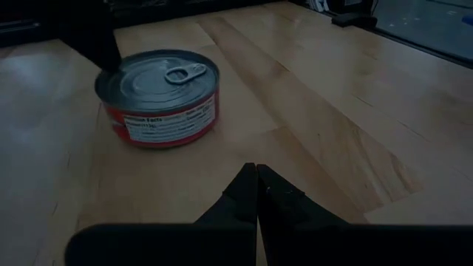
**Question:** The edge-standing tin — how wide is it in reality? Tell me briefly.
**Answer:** Probably around 7.7 centimeters.

